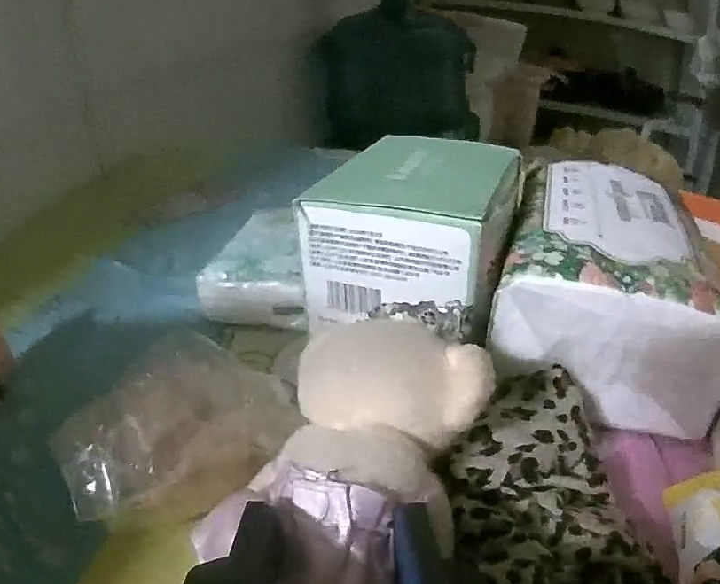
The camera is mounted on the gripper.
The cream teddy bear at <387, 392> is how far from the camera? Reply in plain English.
Along the camera's viewing axis, the cream teddy bear at <387, 392> is 129 mm out.
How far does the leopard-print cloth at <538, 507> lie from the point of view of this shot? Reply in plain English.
The z-distance from the camera to the leopard-print cloth at <538, 507> is 129 mm.
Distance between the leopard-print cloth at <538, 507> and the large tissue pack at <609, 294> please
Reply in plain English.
Going straight from the leopard-print cloth at <538, 507> to the large tissue pack at <609, 294> covers 66 mm.
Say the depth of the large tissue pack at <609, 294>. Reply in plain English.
In camera coordinates, the large tissue pack at <609, 294> has a depth of 152 mm.
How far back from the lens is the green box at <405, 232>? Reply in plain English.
The distance from the camera to the green box at <405, 232> is 175 mm.
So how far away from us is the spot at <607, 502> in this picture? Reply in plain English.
Along the camera's viewing axis, the spot at <607, 502> is 134 mm out.
